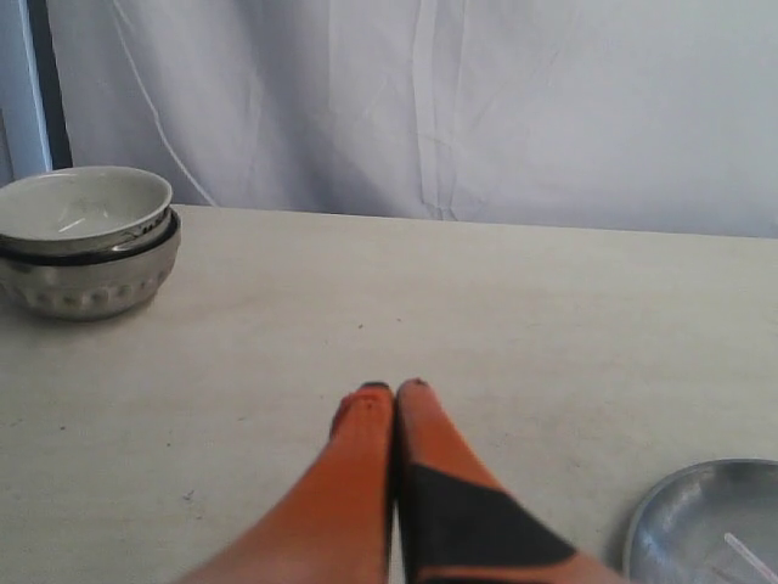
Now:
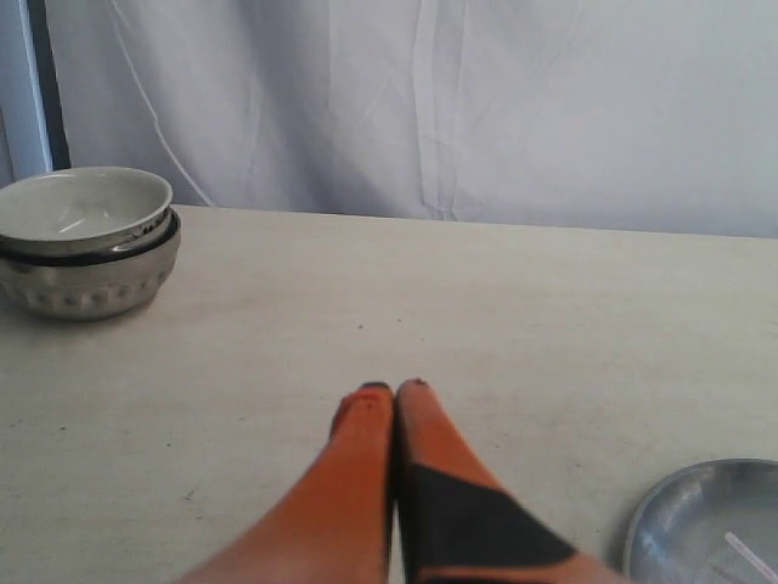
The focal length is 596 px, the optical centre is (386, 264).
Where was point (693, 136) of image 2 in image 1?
[694, 136]
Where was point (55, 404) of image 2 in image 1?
[55, 404]
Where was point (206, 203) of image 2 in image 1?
[207, 202]
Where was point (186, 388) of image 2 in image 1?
[186, 388]
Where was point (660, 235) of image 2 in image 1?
[660, 234]
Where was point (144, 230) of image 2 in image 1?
[143, 230]
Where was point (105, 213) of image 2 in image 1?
[104, 213]
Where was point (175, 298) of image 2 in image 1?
[175, 298]
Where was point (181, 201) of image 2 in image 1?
[182, 200]
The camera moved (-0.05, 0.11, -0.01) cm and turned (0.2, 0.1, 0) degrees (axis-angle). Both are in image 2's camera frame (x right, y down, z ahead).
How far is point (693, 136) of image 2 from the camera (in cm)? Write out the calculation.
In image 1: (694, 136)
Lens distortion: small
Corrected for the turn = (694, 136) rotated by (-0.2, -0.1, 0) degrees = (692, 138)
Parallax in y = 138 − 136 = 2 px, too small to triangulate
Estimated depth ≈ 74.3 cm
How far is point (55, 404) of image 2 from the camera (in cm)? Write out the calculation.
In image 1: (55, 404)
Lens distortion: small
Corrected for the turn = (55, 404) rotated by (-0.2, -0.1, 0) degrees = (53, 406)
Parallax in x = 53 − 55 = -2 px, too small to triangulate
Estimated depth ≈ 38.3 cm
